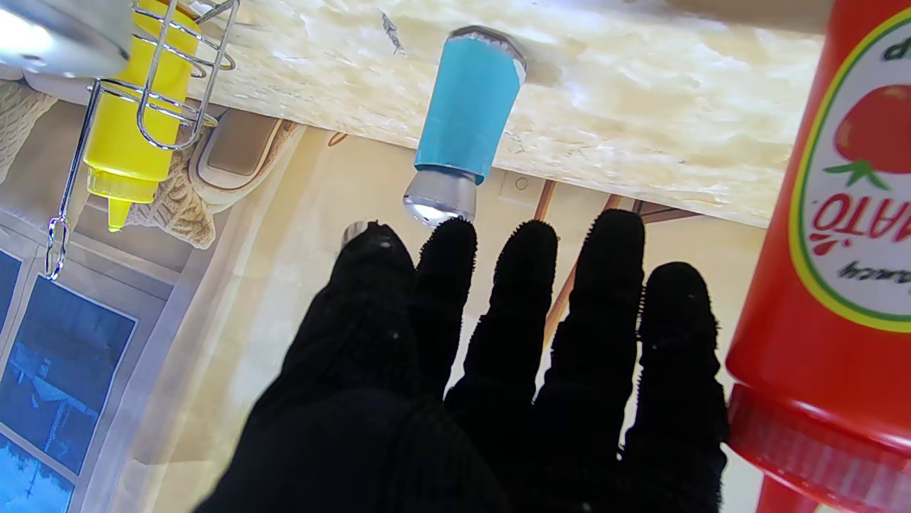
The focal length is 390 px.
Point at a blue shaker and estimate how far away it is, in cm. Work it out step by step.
Pixel: (465, 113)
Endpoints: (425, 118), (500, 138)
Span in the image = sqrt((500 - 425)^2 + (138 - 118)^2) = 78 px
Real span ≈ 3.8 cm
Distance from the camera = focal length * real span / span in the image = 390 * 3.8 / 78 = 19.0 cm
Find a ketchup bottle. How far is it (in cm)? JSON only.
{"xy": [840, 234], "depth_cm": 9.0}
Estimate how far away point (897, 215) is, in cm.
8.3
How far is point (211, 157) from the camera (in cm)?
54.5
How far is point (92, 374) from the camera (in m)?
0.518
